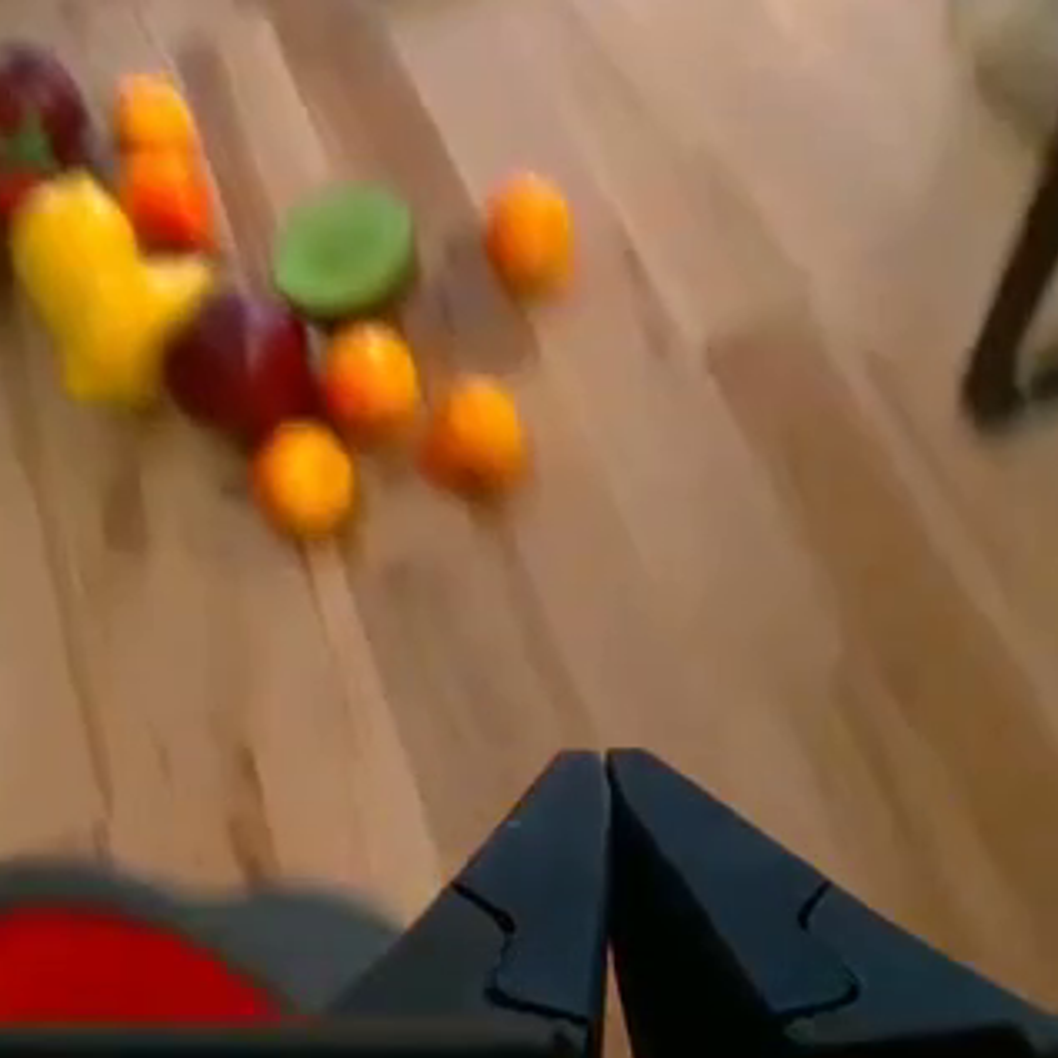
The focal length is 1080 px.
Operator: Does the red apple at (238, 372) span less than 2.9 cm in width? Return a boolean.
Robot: False
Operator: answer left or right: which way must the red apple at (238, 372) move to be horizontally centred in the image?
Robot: Right
